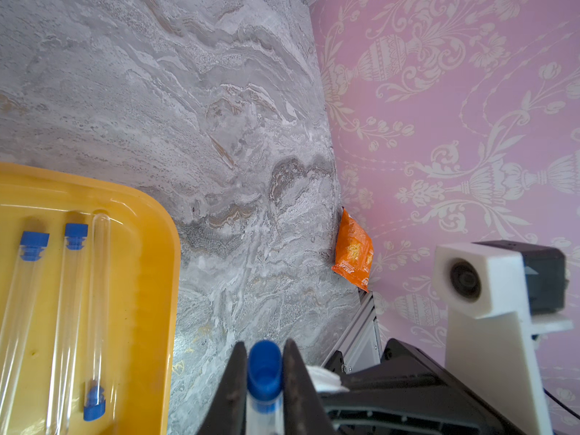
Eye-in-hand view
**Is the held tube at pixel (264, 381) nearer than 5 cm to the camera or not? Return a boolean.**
False

